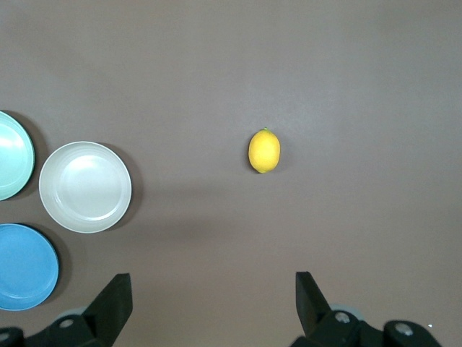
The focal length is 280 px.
Q: Getting the lemon to the blue plate at [29, 267] means moving it which way on screen, right or left?
(A) right
(B) left
A: B
Q: which way does the blue plate at [29, 267] move in the image to get to the lemon, up or down?
(A) down
(B) up
A: B
Q: Is the lemon narrow enough relative to a 20 centimetres gripper opening?
(A) Yes
(B) No
A: A
